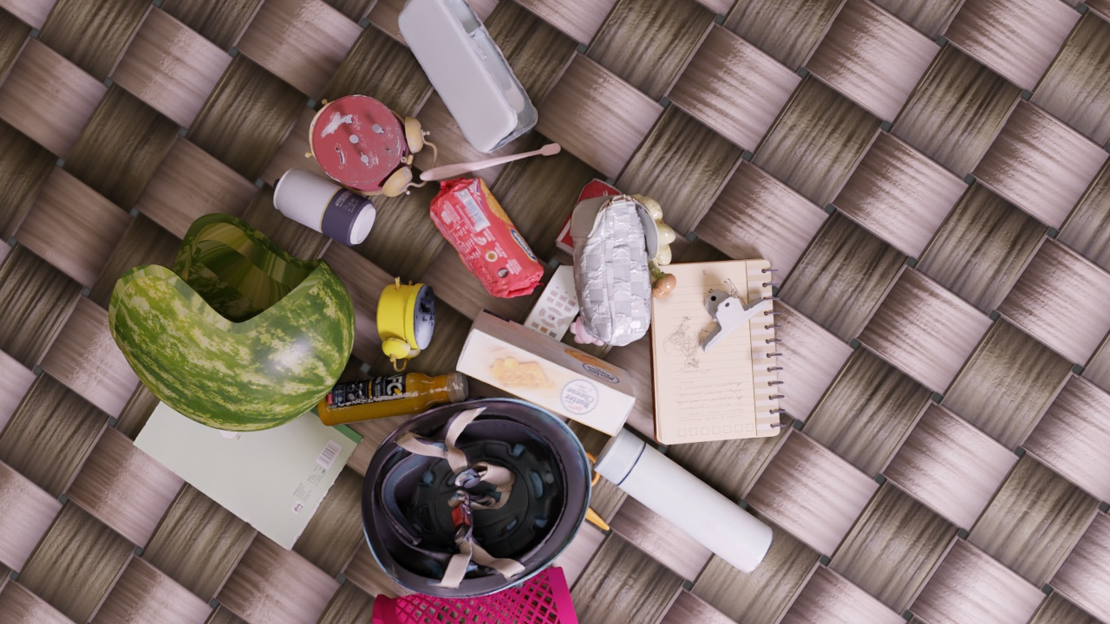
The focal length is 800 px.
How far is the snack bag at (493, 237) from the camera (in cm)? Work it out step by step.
Opposite edges: (443, 181), (524, 295)
Actual span: about 17.5 cm
Span in pixels = sqrt((524 - 443)^2 + (295 - 181)^2) = 140 px
Distance from the camera = focal length * actual span / span in pixels = 800 * 17.5 / 140 = 100.0 cm
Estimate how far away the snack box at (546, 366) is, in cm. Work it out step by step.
Opposite edges: (466, 338), (631, 410)
Actual span: about 21.7 cm
Span in pixels = sqrt((631 - 466)^2 + (410 - 338)^2) = 180 px
Distance from the camera = focal length * actual span / span in pixels = 800 * 21.7 / 180 = 96.4 cm
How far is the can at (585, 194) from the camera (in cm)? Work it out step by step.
Opposite edges: (607, 183), (556, 246)
Actual span: about 10.2 cm
Span in pixels = sqrt((607 - 556)^2 + (246 - 183)^2) = 81 px
Distance from the camera = focal length * actual span / span in pixels = 800 * 10.2 / 81 = 100.7 cm
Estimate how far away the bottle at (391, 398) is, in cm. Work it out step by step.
Opposite edges: (316, 408), (468, 385)
Actual span: about 19.5 cm
Span in pixels = sqrt((468 - 316)^2 + (408 - 385)^2) = 154 px
Distance from the camera = focal length * actual span / span in pixels = 800 * 19.5 / 154 = 101.3 cm
